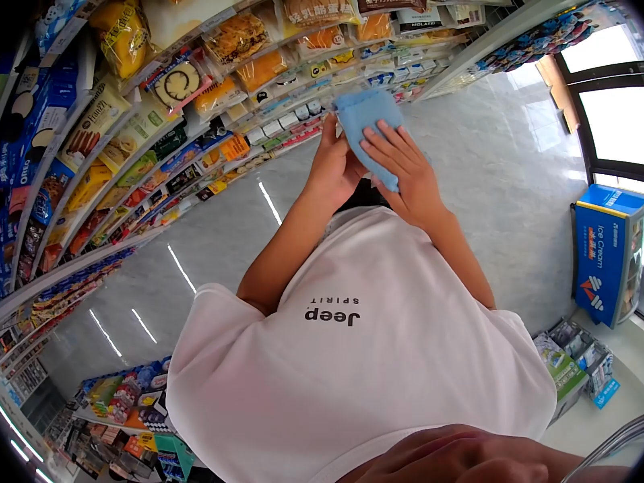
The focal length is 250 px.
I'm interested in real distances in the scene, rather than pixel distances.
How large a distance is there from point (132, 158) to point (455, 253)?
0.712 m

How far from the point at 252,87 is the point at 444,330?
584 millimetres

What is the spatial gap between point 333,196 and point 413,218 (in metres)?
0.122

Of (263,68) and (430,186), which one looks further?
(263,68)

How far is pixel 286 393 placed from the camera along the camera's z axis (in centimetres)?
15.3

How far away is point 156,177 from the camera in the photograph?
2.394 ft

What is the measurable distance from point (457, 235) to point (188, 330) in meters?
0.402

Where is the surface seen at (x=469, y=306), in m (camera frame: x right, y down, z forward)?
(0.169, 0.074, 0.240)

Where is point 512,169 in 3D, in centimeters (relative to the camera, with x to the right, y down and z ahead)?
(136.4, -52.3, 133.1)

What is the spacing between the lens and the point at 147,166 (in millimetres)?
542

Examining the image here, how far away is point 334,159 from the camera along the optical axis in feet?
1.089

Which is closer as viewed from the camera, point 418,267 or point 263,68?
point 418,267

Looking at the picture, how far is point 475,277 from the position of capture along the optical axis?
37.1 cm

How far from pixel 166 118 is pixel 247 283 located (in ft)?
1.276

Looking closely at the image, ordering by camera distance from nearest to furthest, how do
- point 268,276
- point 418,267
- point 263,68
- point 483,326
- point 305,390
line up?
point 305,390
point 483,326
point 418,267
point 268,276
point 263,68

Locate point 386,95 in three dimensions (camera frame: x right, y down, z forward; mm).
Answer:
(99, -228, 327)

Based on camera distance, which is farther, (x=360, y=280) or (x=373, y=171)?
(x=373, y=171)

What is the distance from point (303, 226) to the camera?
0.357 meters

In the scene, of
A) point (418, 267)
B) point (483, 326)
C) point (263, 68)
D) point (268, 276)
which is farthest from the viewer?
point (263, 68)

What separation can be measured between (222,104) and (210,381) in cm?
55.8

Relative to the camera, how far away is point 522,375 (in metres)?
0.168

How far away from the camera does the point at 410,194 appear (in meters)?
0.325

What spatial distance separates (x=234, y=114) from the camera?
2.030ft
